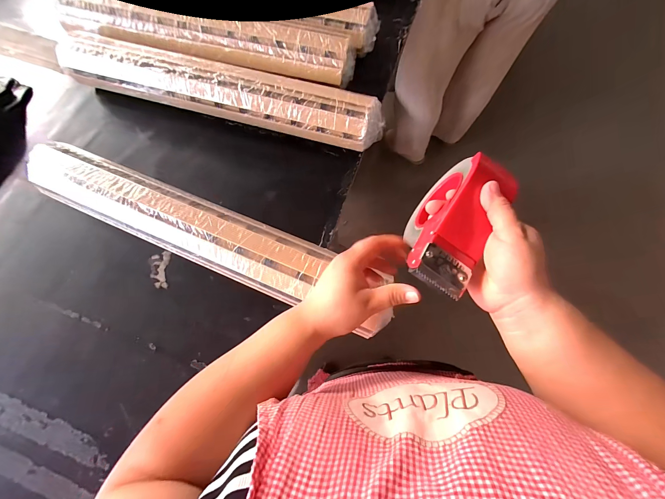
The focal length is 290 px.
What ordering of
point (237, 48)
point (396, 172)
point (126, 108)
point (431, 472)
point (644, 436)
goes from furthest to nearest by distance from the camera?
1. point (396, 172)
2. point (126, 108)
3. point (237, 48)
4. point (644, 436)
5. point (431, 472)

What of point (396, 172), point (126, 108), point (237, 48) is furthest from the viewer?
point (396, 172)

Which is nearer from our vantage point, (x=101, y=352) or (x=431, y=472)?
(x=431, y=472)

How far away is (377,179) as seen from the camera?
1.45 meters

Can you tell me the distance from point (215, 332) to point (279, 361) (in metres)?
0.23

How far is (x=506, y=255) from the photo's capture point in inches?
10.72

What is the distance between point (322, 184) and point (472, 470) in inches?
18.27

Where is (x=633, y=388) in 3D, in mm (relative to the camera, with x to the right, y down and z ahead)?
(259, 120, 251)

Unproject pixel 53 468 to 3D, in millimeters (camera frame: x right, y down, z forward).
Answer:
(-405, 317, 423)

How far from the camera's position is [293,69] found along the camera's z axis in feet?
1.79

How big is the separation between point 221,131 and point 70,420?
1.791ft

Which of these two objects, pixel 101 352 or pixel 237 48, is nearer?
pixel 101 352

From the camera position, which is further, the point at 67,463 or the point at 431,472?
the point at 67,463

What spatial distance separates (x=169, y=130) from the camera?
609 millimetres

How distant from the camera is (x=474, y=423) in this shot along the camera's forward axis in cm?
21.2

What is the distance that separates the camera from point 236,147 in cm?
58.0

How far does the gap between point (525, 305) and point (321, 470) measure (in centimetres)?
22.0

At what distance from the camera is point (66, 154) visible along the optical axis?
0.47 m

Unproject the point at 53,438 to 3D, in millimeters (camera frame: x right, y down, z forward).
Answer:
(-412, 279, 430)

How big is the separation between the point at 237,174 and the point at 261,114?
0.390ft

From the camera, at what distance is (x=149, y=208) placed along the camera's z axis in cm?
44.1

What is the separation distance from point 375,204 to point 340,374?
1150mm

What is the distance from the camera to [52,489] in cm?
41.4
